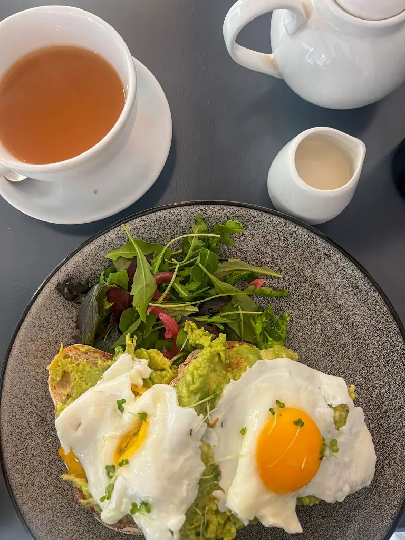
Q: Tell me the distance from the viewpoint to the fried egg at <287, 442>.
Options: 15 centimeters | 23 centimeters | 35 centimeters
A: 35 centimeters
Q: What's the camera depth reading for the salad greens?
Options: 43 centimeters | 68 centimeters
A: 43 centimeters
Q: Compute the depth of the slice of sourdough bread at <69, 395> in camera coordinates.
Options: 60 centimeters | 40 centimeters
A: 40 centimeters
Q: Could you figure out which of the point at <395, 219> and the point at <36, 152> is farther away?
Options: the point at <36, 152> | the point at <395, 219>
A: the point at <395, 219>
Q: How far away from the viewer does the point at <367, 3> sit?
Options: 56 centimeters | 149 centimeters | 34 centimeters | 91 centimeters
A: 34 centimeters
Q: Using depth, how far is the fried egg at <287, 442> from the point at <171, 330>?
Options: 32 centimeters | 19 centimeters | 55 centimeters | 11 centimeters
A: 11 centimeters
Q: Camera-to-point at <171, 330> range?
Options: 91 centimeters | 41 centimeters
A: 41 centimeters
